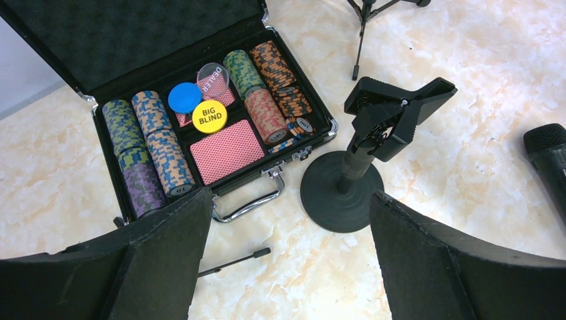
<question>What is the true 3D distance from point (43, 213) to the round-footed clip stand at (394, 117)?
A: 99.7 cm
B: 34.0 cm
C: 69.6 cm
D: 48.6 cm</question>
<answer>D: 48.6 cm</answer>
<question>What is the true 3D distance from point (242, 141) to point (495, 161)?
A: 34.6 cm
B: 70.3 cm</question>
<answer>A: 34.6 cm</answer>
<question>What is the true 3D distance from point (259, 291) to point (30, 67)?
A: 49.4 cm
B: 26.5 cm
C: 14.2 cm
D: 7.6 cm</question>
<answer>A: 49.4 cm</answer>
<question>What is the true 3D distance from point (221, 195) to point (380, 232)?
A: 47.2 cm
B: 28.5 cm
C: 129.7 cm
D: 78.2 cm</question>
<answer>B: 28.5 cm</answer>
